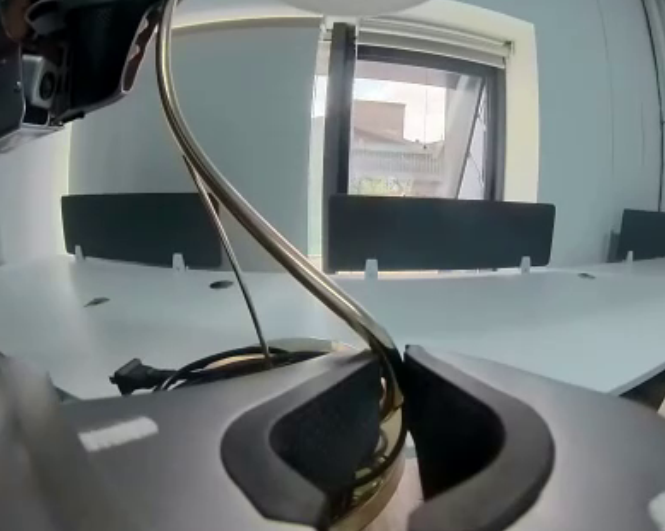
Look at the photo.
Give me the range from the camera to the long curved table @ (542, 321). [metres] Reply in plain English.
In camera coordinates, the long curved table @ (542, 321) has a depth of 0.437 m.
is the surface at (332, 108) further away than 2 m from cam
No.
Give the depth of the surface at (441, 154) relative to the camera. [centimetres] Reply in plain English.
The surface at (441, 154) appears at a camera distance of 115.1 cm.
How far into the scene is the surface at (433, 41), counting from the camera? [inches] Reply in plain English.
The surface at (433, 41) has a depth from the camera of 29.9 in.
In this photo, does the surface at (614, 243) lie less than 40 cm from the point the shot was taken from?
No.
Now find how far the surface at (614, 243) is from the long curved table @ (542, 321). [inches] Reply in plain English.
The distance separating the long curved table @ (542, 321) and the surface at (614, 243) is roughly 37.9 in.
